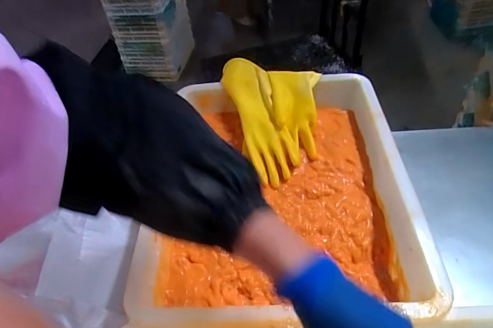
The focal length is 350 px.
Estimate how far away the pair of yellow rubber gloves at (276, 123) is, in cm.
67.0
